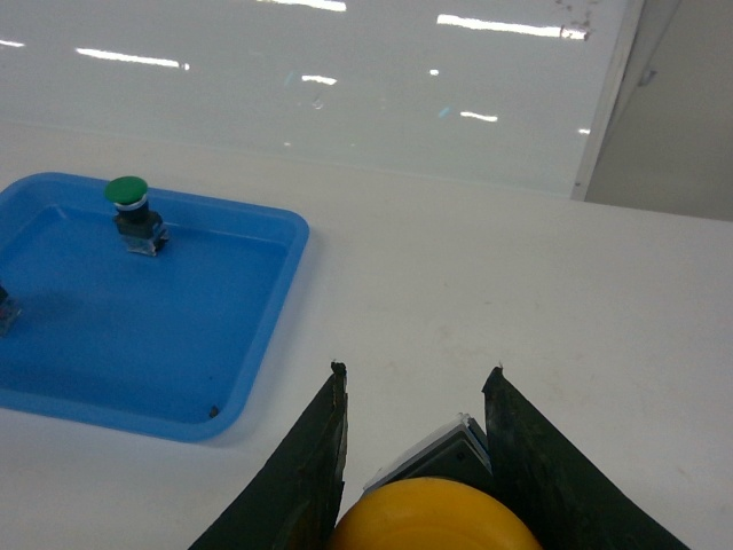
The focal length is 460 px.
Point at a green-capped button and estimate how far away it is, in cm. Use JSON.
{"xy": [126, 189], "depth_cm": 42.3}
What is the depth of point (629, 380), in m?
0.427
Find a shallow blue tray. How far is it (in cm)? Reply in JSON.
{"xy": [133, 343], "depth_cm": 40.1}
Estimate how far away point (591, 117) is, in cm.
58.1
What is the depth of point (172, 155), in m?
0.600
